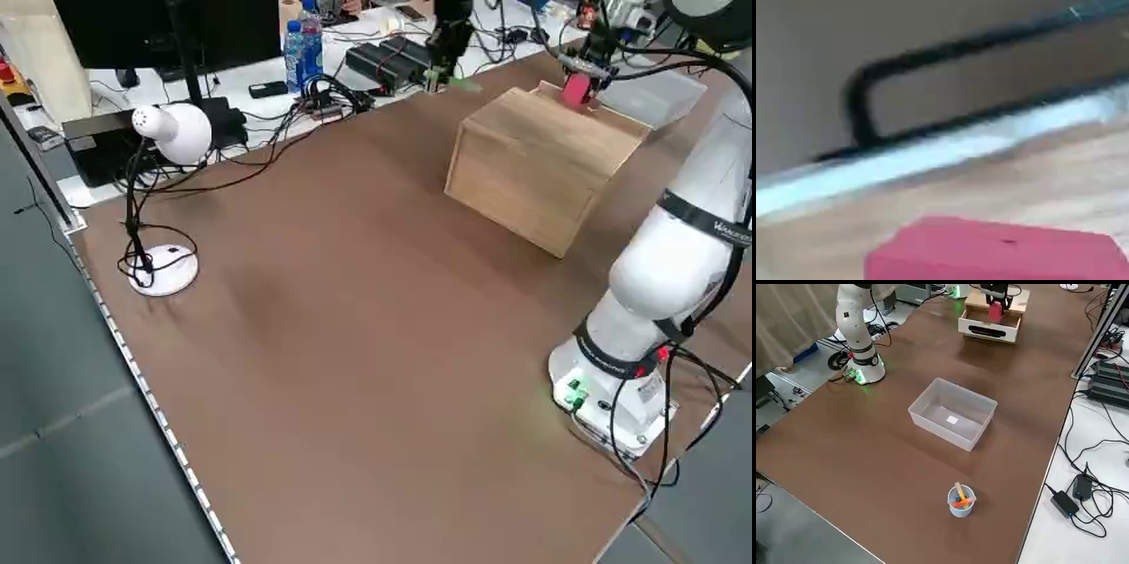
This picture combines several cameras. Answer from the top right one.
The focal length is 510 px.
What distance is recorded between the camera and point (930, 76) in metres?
0.367

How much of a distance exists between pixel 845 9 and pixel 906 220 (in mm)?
175

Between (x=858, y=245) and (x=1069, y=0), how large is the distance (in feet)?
0.683

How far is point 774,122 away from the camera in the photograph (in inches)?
15.55

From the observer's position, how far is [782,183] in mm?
200

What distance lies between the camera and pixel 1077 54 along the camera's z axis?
0.343 metres

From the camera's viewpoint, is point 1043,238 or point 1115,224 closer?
point 1043,238

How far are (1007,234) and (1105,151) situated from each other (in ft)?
0.425

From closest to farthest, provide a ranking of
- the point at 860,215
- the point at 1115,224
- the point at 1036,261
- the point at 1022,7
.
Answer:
the point at 1036,261 < the point at 1115,224 < the point at 860,215 < the point at 1022,7

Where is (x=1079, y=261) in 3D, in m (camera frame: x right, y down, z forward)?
(0.031, 0.027, 0.110)

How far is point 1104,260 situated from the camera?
4.45 inches

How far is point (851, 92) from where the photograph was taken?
23.9 centimetres

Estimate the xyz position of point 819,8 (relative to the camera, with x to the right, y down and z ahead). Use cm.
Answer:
(-8.2, -9.0, 37.4)

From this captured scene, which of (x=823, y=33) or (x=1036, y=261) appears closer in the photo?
(x=1036, y=261)

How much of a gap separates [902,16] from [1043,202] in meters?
0.180

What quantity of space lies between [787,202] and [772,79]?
0.690ft

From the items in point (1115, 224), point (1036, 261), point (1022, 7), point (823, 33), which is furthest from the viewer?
point (823, 33)

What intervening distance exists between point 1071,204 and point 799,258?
0.144 meters

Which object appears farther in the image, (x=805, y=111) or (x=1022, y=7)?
(x=805, y=111)

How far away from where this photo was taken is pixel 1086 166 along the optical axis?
0.796 ft

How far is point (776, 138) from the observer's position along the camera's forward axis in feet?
1.302

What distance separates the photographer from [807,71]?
383mm

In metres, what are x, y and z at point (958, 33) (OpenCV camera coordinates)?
(0.012, -0.073, 0.358)
